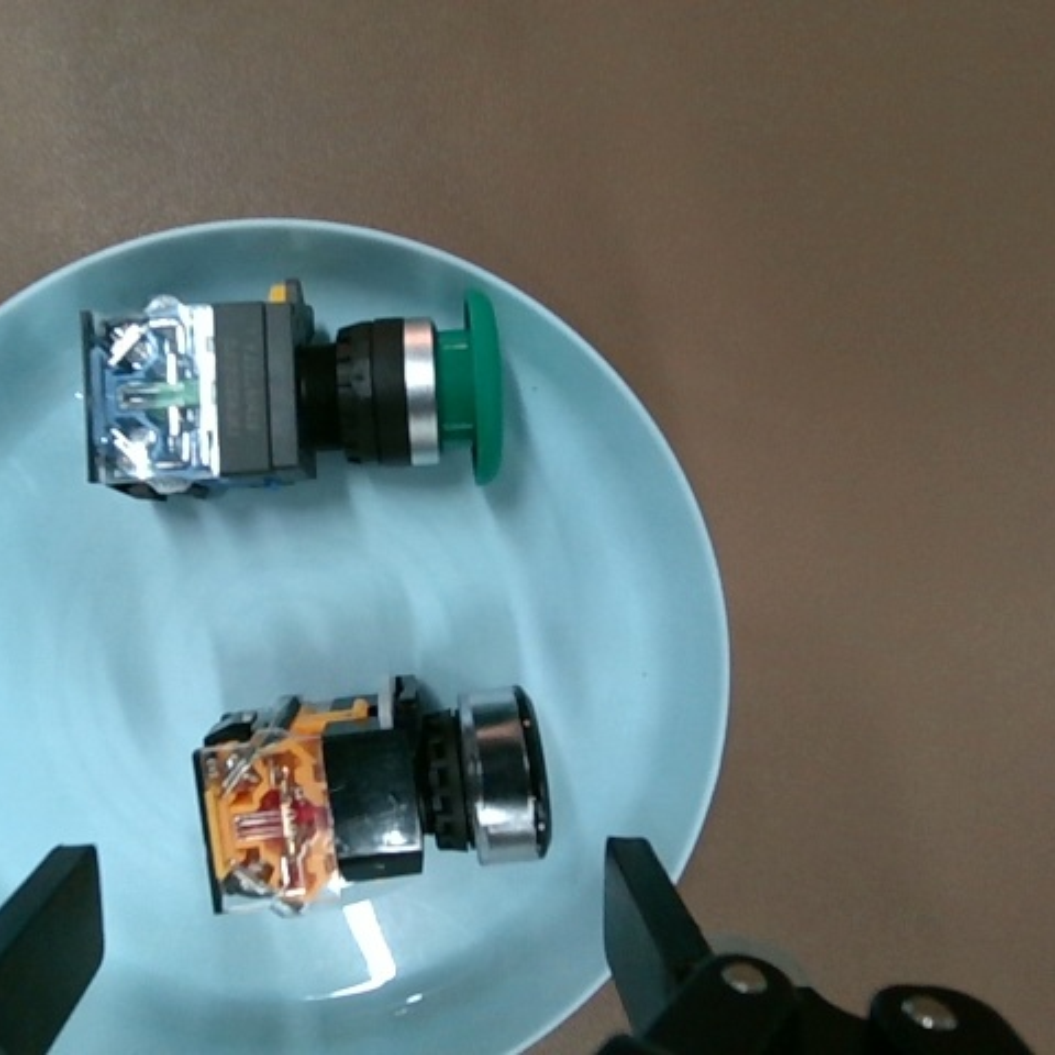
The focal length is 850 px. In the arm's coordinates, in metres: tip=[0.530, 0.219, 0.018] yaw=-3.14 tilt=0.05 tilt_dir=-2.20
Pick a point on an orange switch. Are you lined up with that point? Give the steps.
Orange switch: at (363, 798)
Spot straight below the gripper: (357, 858)
Error right in the image ≈ 0.002 m
Error up in the image ≈ 0.014 m
Image right, in the arm's axes = (cos(yaw), sin(yaw)) = (cos(-3.14), sin(-3.14)) = (-1.000, -0.002)
Image up, in the arm's axes = (-sin(yaw), cos(yaw)) = (0.002, -1.000)
Move = error right * image right + error up * image up = 0.002 * (-1.000, -0.002) + 0.014 * (0.002, -1.000) = (-0.002, -0.014) m
New position = tip + move = (0.530, 0.219) + (-0.002, -0.014) = (0.528, 0.205) m
Length of the move = sqrt((-0.002)^2 + (-0.014)^2) = 0.014 m
Lined up (within 0.02 m)? 0.014 < 0.02, so yes
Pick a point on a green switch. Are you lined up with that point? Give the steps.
Green switch: at (284, 396)
Spot straight below the gripper: (357, 858)
Error right in the image ≈ -0.011 m
Error up in the image ≈ 0.089 m
Image right, in the arm's axes = (cos(yaw), sin(yaw)) = (cos(-3.14), sin(-3.14)) = (-1.000, -0.002)
Image up, in the arm's axes = (-sin(yaw), cos(yaw)) = (0.002, -1.000)
Move = error right * image right + error up * image up = -0.011 * (-1.000, -0.002) + 0.089 * (0.002, -1.000) = (0.011, -0.089) m
New position = tip + move = (0.530, 0.219) + (0.011, -0.089) = (0.541, 0.130) m
Length of the move = sqrt(0.011^2 + (-0.089)^2) = 0.090 m
Lined up (within 0.02 m)? 0.090 >= 0.02, so no
